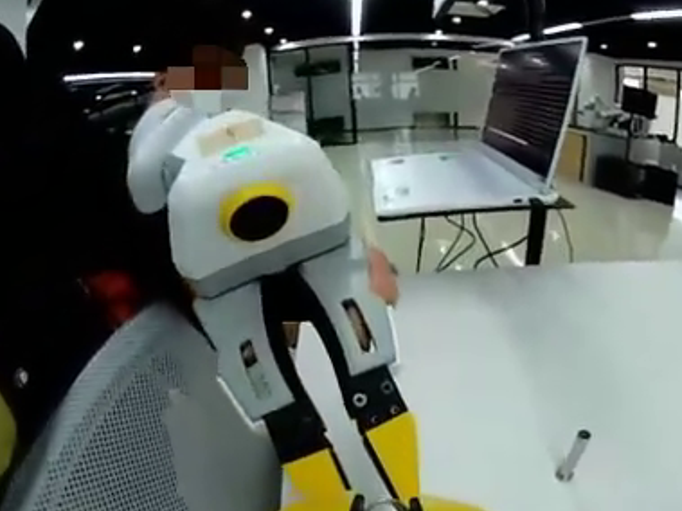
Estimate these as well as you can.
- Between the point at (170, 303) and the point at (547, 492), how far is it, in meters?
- The distance is about 0.356 meters.
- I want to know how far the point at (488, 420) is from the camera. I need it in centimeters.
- Its depth is about 32.1 centimeters.
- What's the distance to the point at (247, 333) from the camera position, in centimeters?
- Somewhere near 16.1 centimeters.
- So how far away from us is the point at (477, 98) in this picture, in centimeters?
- It's 511.2 centimeters away.
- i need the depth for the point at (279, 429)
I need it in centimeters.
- 14.0 centimeters or so.
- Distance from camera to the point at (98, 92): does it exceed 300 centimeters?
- Yes.
